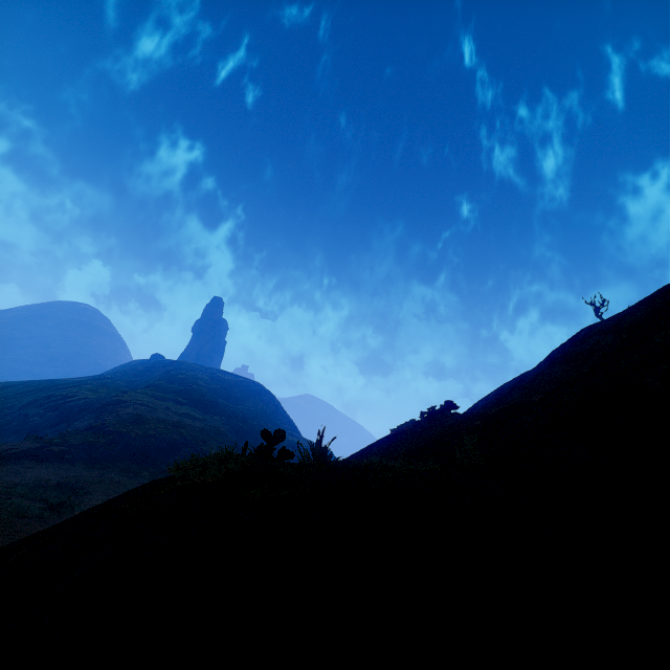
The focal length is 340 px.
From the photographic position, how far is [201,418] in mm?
51750

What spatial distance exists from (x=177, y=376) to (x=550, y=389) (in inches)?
2855

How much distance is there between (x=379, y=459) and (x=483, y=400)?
10.9 meters

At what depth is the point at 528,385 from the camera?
8.55 meters

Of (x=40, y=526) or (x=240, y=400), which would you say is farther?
(x=240, y=400)

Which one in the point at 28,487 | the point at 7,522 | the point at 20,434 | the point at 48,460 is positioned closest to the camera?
the point at 7,522

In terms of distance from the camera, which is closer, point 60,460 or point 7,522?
point 7,522

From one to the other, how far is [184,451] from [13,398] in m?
40.0

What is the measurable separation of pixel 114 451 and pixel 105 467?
2.44 m

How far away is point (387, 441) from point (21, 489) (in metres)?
18.0

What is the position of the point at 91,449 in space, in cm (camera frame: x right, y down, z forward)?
(-1937, 912, 2666)

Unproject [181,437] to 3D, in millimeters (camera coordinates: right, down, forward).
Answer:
(-16109, 10721, 35188)

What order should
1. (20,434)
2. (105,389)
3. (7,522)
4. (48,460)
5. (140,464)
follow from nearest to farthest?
(7,522)
(48,460)
(140,464)
(20,434)
(105,389)

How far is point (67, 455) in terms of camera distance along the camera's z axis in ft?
81.4

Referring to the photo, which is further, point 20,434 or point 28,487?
point 20,434

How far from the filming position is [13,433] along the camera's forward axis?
131ft

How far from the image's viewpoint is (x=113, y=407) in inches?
1599

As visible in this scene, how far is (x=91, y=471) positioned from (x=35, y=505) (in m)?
12.6

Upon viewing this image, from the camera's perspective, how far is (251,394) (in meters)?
75.8

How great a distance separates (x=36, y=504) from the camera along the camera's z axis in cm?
1399

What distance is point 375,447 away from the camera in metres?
9.19

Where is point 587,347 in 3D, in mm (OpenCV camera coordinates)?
(5849, 279, 7750)

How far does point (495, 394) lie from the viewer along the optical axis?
12461 millimetres
